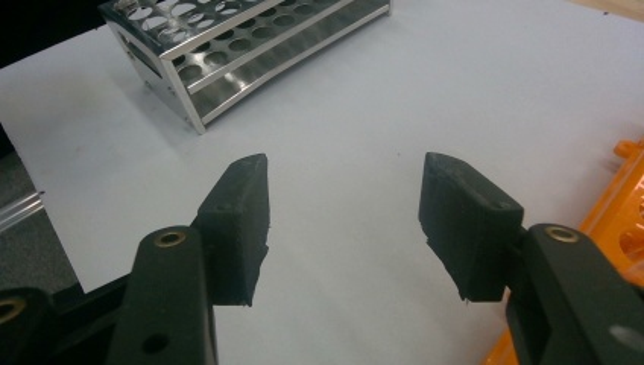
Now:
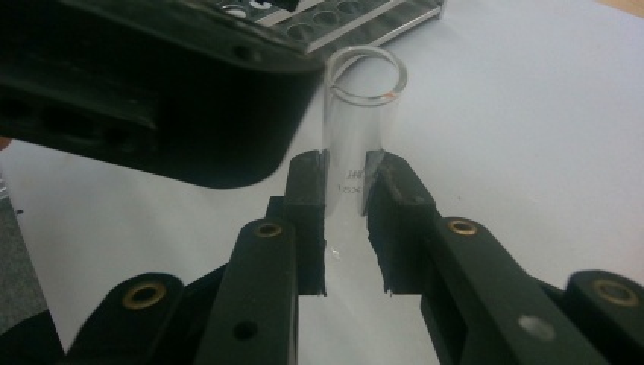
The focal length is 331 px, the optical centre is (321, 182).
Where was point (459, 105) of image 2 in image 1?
[404, 83]
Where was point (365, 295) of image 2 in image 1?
[320, 232]
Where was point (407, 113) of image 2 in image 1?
[360, 93]
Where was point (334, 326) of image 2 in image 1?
[295, 255]
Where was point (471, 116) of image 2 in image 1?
[414, 91]
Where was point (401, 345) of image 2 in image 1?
[348, 266]
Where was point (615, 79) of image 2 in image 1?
[538, 52]
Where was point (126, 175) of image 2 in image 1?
[127, 159]
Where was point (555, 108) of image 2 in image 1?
[485, 79]
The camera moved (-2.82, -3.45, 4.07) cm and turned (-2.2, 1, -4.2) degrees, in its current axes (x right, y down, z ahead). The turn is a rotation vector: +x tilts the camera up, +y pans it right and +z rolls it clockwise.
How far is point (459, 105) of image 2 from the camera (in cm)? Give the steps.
Same point in image 1: (404, 83)
Lens distortion: small
Without the rotation = (404, 83) rotated by (2.2, -1, 4.2) degrees = (406, 76)
Shift in x = 406 − 459 = -53 px
Pixels from centre = 406 − 321 = 85 px
Depth = (focal length × move right − pixels from centre × move ahead) ÷ shift = (331 × (-2.82) − 85 × 4.07) ÷ (-53) = (-933.42 − 345.95) ÷ (-53) = -1279.37 ÷ (-53) = 24.1 cm
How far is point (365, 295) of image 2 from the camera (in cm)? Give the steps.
Same point in image 1: (320, 232)
Lens distortion: small
Without the rotation = (320, 232) rotated by (2.2, -1, 4.2) degrees = (311, 219)
Shift in y = 219 − 295 = -76 px
Pixels from centre = 219 − 182 = 37 px
Depth = (focal length × move down − pixels from centre × move ahead) ÷ shift = (331 × (-3.45) − 37 × 4.07) ÷ (-76) = (-1141.95 − 150.59) ÷ (-76) = -1292.54 ÷ (-76) = 17.0 cm
